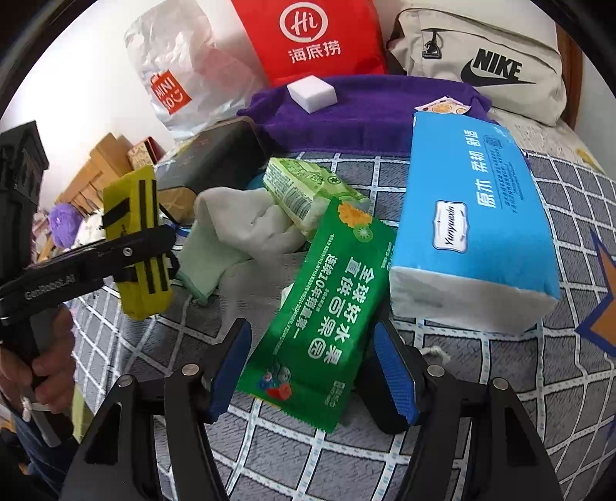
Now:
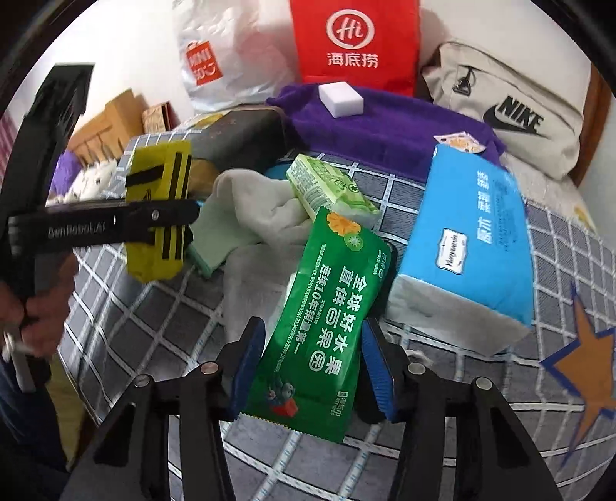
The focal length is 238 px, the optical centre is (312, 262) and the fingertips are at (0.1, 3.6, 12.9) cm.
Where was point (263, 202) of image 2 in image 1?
[241, 216]
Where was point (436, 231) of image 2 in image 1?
[428, 207]
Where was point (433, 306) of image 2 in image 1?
[442, 293]
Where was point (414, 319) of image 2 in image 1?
[425, 311]
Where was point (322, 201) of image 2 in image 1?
[301, 201]
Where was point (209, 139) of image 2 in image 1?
[183, 165]
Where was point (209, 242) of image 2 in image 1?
[199, 269]
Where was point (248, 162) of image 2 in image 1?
[226, 179]
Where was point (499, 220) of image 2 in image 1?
[499, 177]
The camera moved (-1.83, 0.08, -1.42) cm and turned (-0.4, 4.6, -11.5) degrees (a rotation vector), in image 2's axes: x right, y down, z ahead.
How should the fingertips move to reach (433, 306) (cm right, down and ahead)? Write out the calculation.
Match in image 1: (442, 293)
Lens distortion: too large to triangulate
Depth ≈ 11.2 cm
Right of the camera ≈ 6.4 cm
Down from the camera ≈ 2.3 cm
From the fingertips = (right, down, depth) - fingertips = (6.4, 2.3, 11.2) - (0.1, 3.6, 12.9) = (6.3, -1.3, -1.7) cm
Would the fingertips close on that exact spot? no
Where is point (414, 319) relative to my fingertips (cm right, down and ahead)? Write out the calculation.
Match in image 1: (425, 311)
Lens distortion: small
With the camera's turn undone = (425, 311) rotated by (0.4, -4.6, 11.5) degrees = (391, 327)
Shift in x = 391 - 414 = -23 px
Pixels from centre = 391 - 312 = 79 px
Depth = (focal length × move right - pixels from centre × move ahead) / shift = (238 × (-1.83) - 79 × (-1.42)) / (-23) = (-435.54 - (-112.18)) / (-23) = -323.36 / (-23) = 14.1 cm
Right of the camera ≈ 6.6 cm
Down from the camera ≈ 3.7 cm
From the fingertips = (right, down, depth) - fingertips = (6.6, 3.7, 14.1) - (0.1, 3.6, 12.9) = (6.5, 0.1, 1.2) cm
Would the fingertips close on that exact spot? no
